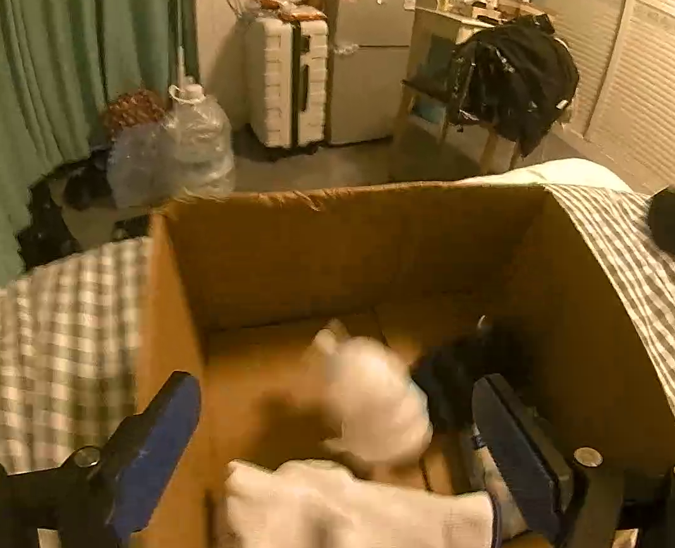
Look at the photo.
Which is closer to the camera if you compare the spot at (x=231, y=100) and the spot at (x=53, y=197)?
spot at (x=53, y=197)

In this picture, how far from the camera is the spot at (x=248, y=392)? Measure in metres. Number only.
0.21

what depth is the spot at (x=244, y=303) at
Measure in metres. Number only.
0.21

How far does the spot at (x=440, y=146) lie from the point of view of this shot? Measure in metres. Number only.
1.84

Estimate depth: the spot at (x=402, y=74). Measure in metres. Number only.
1.65

